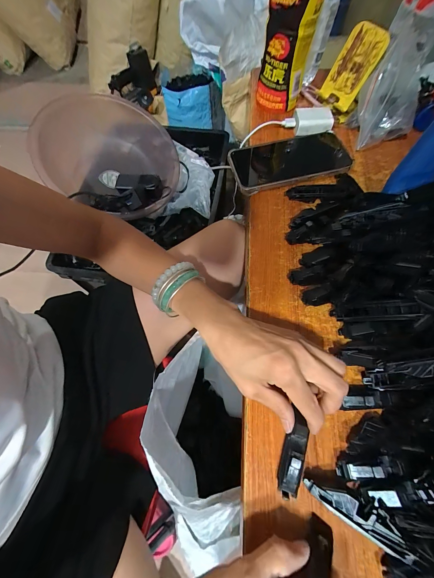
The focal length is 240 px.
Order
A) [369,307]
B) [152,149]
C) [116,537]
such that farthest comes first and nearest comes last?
[152,149], [116,537], [369,307]

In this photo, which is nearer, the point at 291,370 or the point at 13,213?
the point at 291,370

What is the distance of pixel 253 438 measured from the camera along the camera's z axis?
0.222 meters

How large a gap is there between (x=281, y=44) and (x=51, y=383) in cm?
51.5

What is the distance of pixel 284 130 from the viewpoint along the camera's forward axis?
0.390m

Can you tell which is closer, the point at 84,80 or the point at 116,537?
the point at 116,537

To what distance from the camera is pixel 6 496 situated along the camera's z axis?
226 millimetres

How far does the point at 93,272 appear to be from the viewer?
0.639 metres

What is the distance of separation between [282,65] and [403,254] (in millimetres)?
319

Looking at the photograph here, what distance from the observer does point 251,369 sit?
0.197 m

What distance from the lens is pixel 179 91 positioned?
2.451 ft

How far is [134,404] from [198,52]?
940 mm

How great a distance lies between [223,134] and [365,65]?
0.583 m

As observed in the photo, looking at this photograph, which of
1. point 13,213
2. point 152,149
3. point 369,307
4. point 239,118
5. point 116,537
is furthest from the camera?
point 152,149

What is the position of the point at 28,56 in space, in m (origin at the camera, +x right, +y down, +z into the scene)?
(-1.196, -1.473, 1.537)

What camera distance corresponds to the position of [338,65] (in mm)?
363

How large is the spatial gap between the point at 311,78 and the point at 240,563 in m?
0.635

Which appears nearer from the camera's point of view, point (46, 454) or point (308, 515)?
point (308, 515)

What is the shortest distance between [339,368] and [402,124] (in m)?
0.357

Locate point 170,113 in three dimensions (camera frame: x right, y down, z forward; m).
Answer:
(-0.161, -0.607, 0.838)

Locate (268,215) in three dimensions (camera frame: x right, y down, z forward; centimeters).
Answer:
(6.9, -9.8, 32.5)

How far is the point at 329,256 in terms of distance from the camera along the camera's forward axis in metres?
0.277

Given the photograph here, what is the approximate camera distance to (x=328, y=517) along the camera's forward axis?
0.199m
